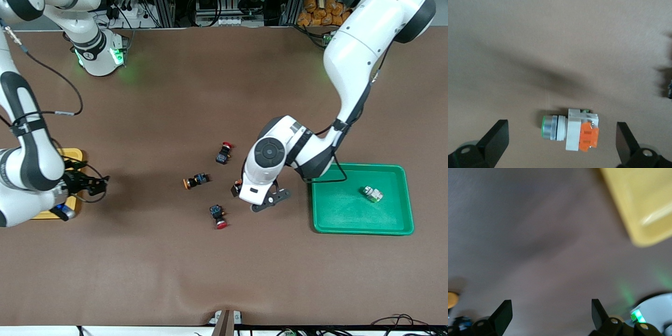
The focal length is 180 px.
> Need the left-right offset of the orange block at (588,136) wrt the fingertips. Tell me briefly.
About 1.0 inches right.
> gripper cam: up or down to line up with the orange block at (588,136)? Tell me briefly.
Down, toward the orange block at (588,136).
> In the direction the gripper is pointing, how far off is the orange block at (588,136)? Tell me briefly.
Roughly 1.2 inches ahead of the tips.
